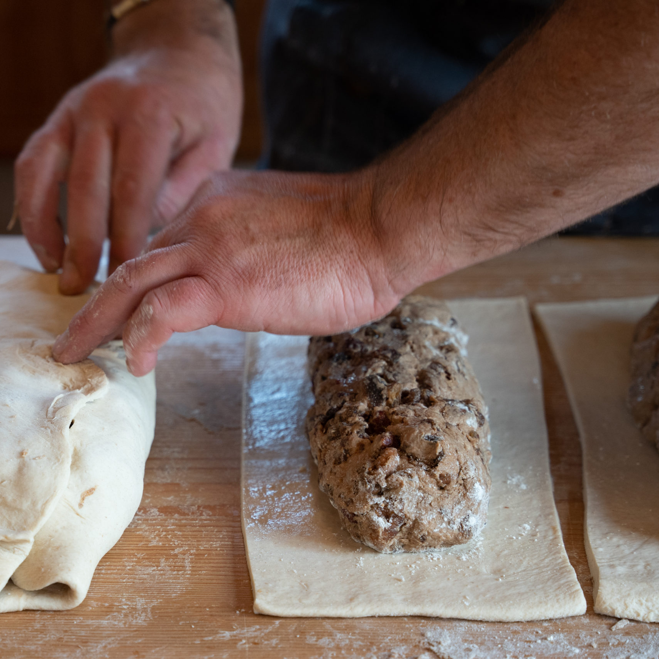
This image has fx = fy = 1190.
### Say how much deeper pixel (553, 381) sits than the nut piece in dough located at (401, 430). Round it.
18 centimeters

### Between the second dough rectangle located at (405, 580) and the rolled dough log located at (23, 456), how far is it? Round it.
23 centimeters

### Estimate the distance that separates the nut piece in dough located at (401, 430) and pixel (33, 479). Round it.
21 centimeters

